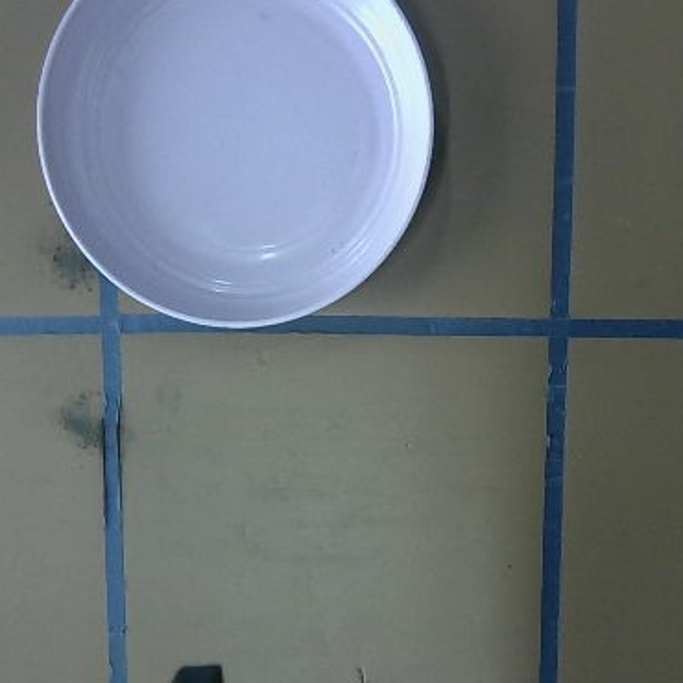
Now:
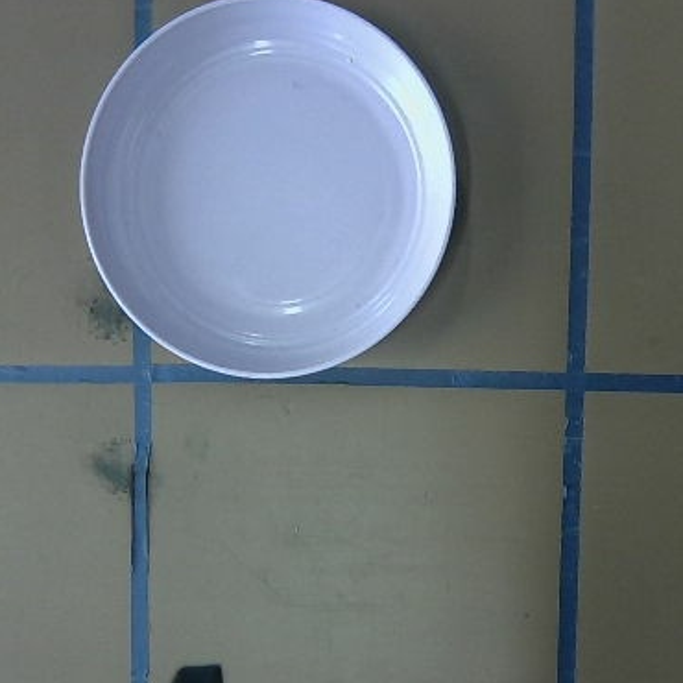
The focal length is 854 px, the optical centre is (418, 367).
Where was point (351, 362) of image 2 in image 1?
[326, 310]
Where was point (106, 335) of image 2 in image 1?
[70, 284]
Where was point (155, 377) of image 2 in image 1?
[124, 328]
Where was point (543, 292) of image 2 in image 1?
[526, 235]
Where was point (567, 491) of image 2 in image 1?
[551, 440]
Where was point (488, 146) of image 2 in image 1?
[467, 81]
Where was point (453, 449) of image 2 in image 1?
[433, 399]
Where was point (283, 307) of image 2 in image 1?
[255, 253]
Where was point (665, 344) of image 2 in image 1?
[651, 288]
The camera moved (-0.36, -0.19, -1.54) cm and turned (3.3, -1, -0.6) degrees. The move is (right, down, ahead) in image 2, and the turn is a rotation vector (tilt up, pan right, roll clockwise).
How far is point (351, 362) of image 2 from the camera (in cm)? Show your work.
Same point in image 1: (326, 310)
Lens distortion: small
With the camera's turn undone = (326, 310) rotated by (-3.3, 1, 0.6) degrees = (342, 358)
Disparity in x = 342 - 351 = -9 px, too small to triangulate
Depth ~ 47.1 cm
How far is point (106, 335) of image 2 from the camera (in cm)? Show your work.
Same point in image 1: (70, 284)
Lens distortion: small
With the camera's turn undone = (70, 284) rotated by (-3.3, 1, 0.6) degrees = (89, 330)
Disparity in x = 89 - 106 = -17 px
Pixels from centre = 89 - 418 = -329 px
Depth = (focal length * move right - pixels from centre * move ahead) / disparity = (854 * (-0.36) - (-329) * (-1.54)) / (-17) = (-307.44 - 506.66) / (-17) = -814.1 / (-17) = 47.9 cm
